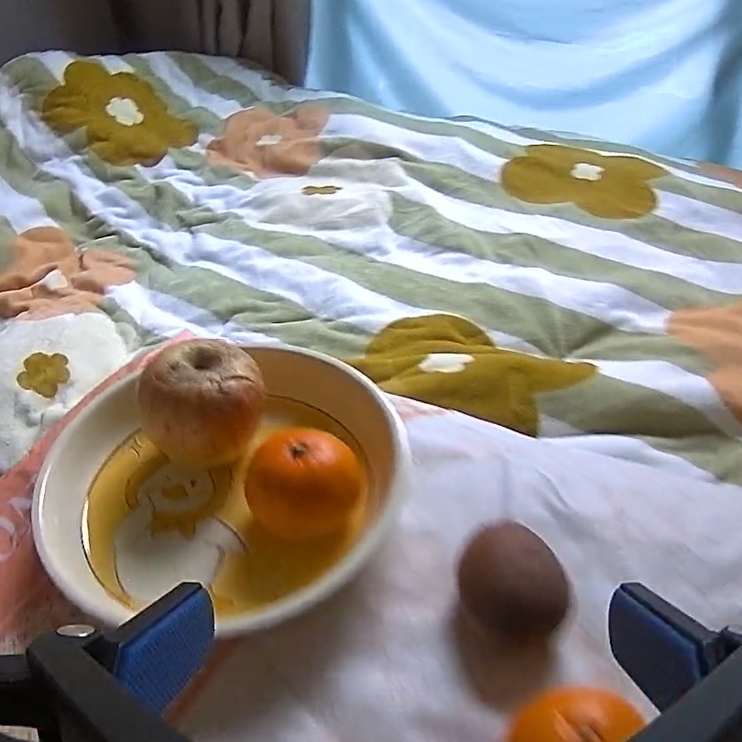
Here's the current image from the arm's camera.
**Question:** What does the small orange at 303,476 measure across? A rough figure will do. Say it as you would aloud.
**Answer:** six centimetres

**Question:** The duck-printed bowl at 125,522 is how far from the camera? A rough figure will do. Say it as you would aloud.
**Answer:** thirty-five centimetres

